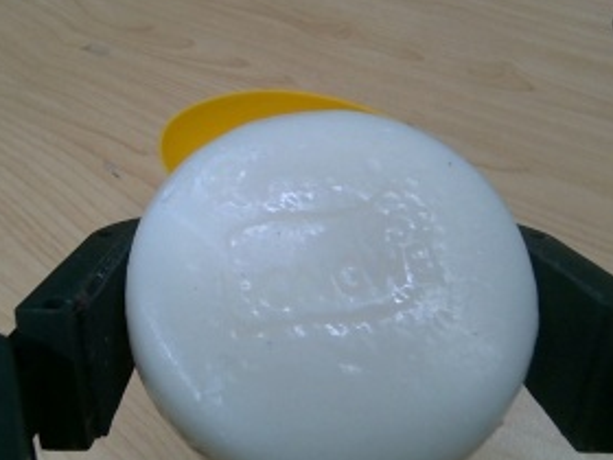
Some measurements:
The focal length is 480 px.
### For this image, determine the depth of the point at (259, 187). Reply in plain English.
Looks like 7.7 cm.

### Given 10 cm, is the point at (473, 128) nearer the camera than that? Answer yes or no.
no

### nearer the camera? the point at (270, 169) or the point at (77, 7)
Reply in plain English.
It's the point at (270, 169).

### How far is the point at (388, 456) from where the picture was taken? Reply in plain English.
It's about 6.3 cm away.

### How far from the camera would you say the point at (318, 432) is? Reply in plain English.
Looks like 6.3 cm.

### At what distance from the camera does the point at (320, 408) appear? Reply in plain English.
Estimated at 6.4 cm.

